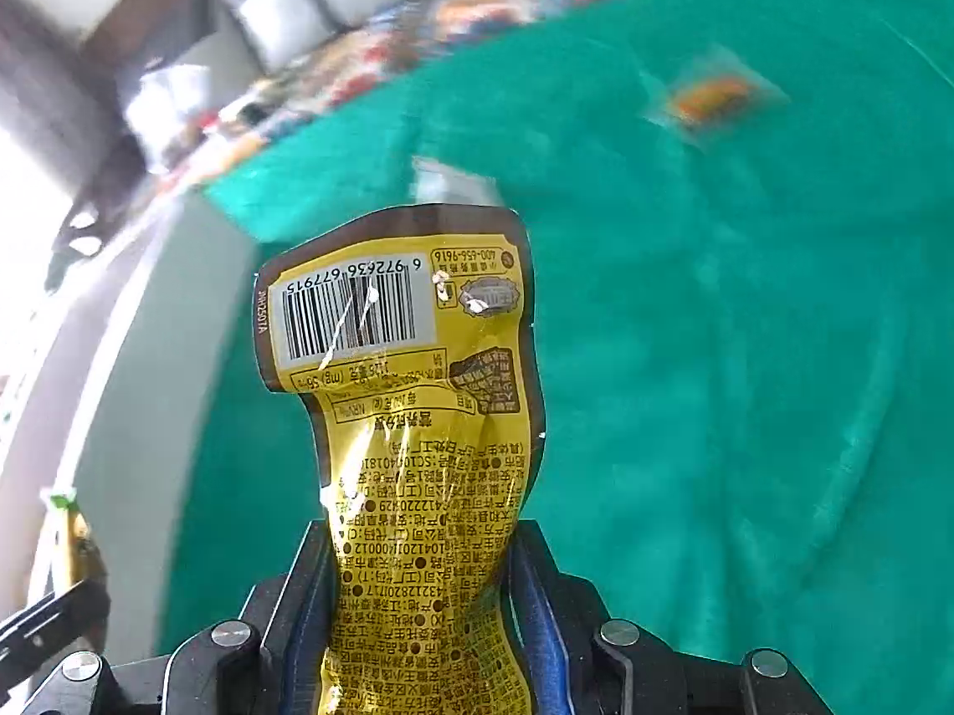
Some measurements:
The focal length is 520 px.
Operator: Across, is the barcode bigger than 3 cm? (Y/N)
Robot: N
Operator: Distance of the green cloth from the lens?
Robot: 17.9 cm
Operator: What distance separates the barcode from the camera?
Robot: 10.6 cm
